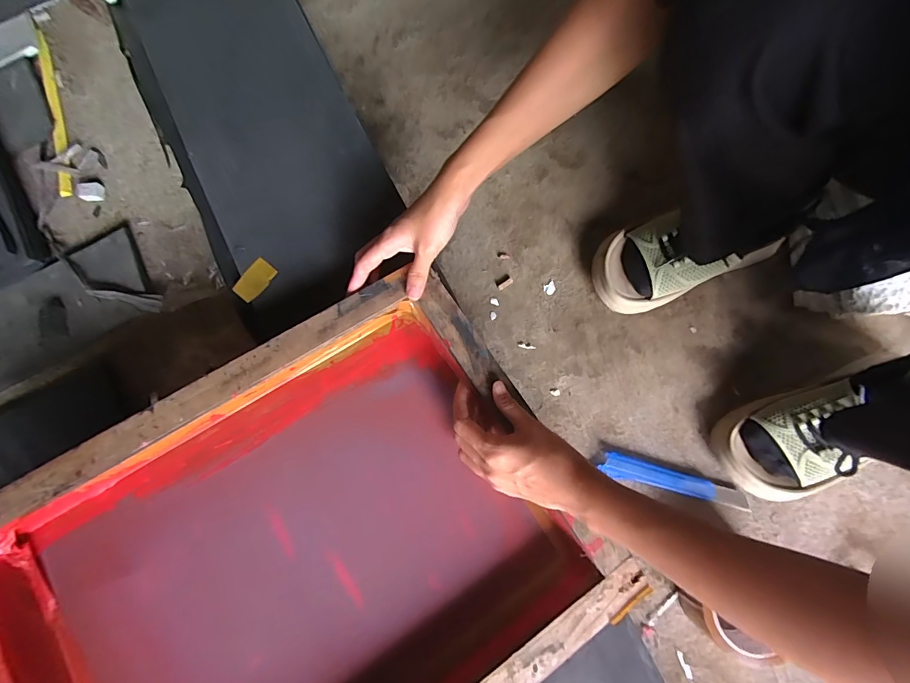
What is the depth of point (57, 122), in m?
0.573
